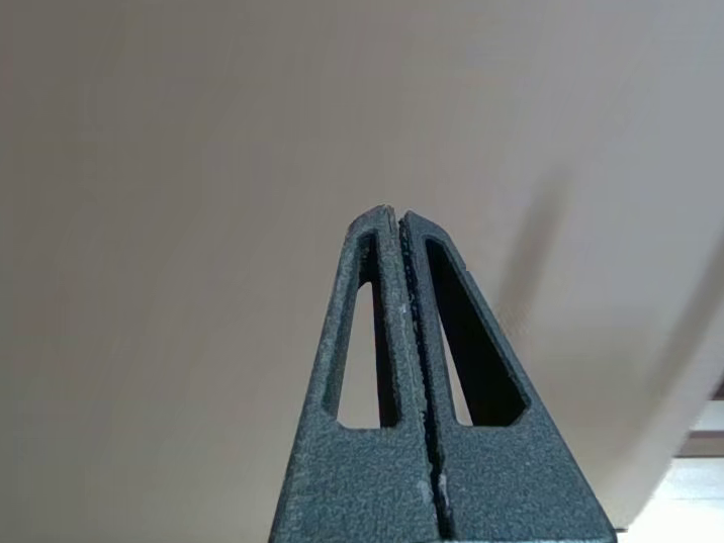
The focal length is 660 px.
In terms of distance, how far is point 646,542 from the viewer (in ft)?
2.808

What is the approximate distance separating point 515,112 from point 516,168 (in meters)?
0.046

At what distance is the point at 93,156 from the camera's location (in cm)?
45.1

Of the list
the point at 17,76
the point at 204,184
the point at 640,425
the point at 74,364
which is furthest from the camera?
the point at 640,425

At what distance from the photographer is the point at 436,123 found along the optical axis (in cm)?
45.4

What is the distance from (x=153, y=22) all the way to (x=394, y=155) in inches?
7.15

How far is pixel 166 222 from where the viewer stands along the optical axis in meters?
0.493

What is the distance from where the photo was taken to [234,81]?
0.421 meters

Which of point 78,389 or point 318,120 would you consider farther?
point 78,389

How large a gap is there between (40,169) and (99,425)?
0.305 metres

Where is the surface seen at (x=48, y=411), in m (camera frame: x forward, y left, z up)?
(0.635, 0.309, -0.137)

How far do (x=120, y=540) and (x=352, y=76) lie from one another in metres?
0.675

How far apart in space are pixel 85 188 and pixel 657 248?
45.1 centimetres

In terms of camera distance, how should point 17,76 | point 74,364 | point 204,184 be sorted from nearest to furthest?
point 17,76 → point 204,184 → point 74,364

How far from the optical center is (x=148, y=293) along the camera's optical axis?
21.24 inches

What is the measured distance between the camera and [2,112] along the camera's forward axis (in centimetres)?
42.6

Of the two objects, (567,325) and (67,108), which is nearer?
(67,108)

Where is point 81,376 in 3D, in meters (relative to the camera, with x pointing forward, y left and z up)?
(0.604, 0.262, -0.098)

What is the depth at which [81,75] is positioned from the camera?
412 mm

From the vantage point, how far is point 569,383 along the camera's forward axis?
0.660m

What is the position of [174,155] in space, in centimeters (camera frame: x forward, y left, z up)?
(45.5, 13.2, 8.1)

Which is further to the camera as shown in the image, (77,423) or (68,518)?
(68,518)

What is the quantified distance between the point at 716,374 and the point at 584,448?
160 mm
